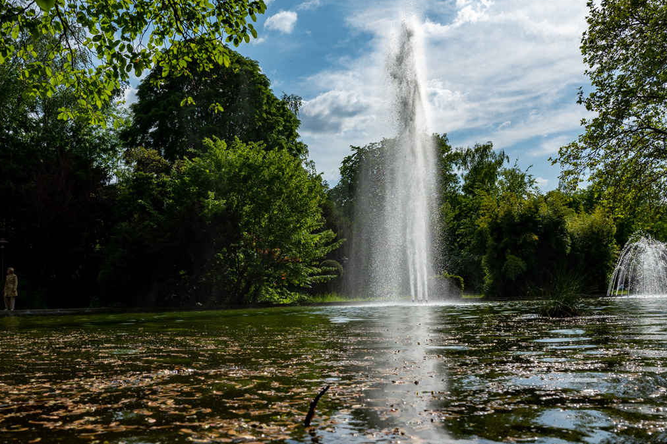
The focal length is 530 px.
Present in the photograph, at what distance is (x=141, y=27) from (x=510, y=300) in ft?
65.9

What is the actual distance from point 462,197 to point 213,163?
28.8 metres

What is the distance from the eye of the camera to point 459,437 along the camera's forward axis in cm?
279

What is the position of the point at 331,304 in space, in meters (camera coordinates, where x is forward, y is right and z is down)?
(25.66, -0.15, 4.08)

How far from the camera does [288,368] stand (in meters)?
5.22

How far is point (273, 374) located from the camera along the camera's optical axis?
4873 millimetres

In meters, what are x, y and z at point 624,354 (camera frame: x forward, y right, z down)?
(5.79, 3.08, 1.42)

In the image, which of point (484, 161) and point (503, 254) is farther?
point (484, 161)

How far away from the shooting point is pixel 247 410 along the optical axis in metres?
3.42

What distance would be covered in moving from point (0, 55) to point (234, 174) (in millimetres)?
17038

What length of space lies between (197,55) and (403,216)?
18284 mm

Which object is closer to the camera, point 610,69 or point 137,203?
point 610,69

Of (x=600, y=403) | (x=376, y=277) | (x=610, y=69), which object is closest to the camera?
(x=600, y=403)

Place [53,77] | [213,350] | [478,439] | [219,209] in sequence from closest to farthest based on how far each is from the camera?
[478,439]
[213,350]
[53,77]
[219,209]

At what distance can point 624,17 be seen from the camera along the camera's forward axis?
16503 mm

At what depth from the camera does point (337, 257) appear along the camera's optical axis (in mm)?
39545

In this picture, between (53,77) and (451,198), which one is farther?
(451,198)

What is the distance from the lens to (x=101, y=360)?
588 cm

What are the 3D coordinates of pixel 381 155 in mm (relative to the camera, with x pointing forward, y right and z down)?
(49985, 4375, -6060)

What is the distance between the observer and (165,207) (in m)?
28.0

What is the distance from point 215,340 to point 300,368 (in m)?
3.39

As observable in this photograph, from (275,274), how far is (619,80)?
15581mm

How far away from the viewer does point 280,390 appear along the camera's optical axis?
4075 millimetres
